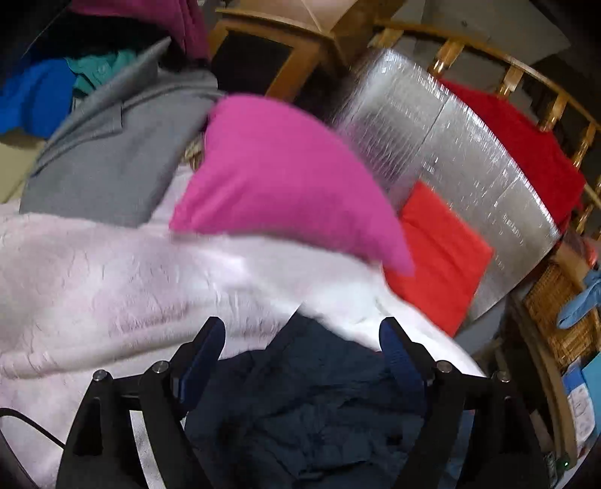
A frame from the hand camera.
What distance is the pale pink fluffy blanket at pixel (113,278) from the camera at? Roughly is fine.

The camera sees the pale pink fluffy blanket at pixel (113,278) at a depth of 20 cm.

Let me know how far beyond the surface at (155,299) the surface at (374,138) sits along the viewing direction. Roughly is fine.

Taking the surface at (155,299) as the reference, the surface at (374,138) is farther away by 45 cm.

how far away is the magenta garment at pixel (278,177) from the camera in this shot
Roughly is fine.

The magenta garment at pixel (278,177) has a depth from the camera of 24 cm.

depth of the folded orange-red cloth at pixel (440,256)
Roughly is fine.

From the viewpoint of this photo, the folded orange-red cloth at pixel (440,256) is 60 cm away.

Based on this photo, what's the distance between the pale pink fluffy blanket at pixel (113,278) and the folded orange-red cloth at pixel (440,256)? Roughly is fine.

Straight-line distance, the pale pink fluffy blanket at pixel (113,278) to the folded orange-red cloth at pixel (440,256): 75 cm.

In this picture, how far from the camera is the surface at (288,275)? Roughly is fine.

The picture puts the surface at (288,275) at a depth of 35 cm.

